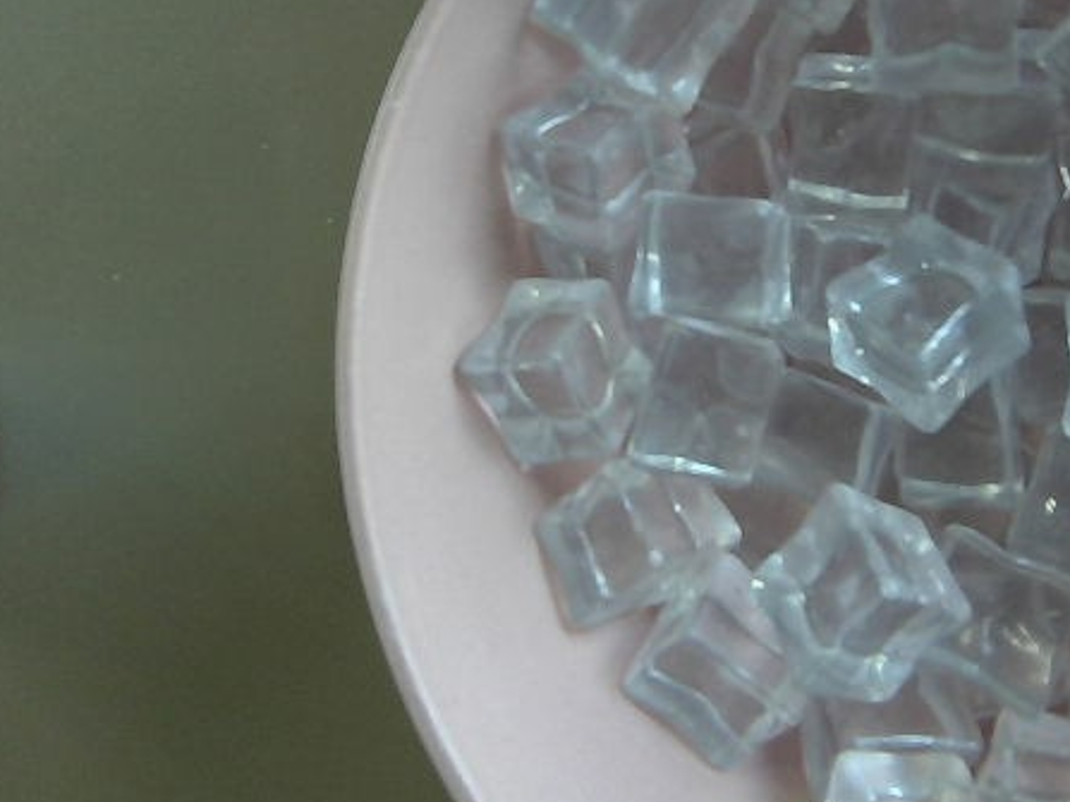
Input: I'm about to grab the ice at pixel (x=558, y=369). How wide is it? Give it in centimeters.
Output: 2.7 cm
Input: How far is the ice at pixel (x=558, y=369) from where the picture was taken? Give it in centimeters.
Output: 18.2 cm
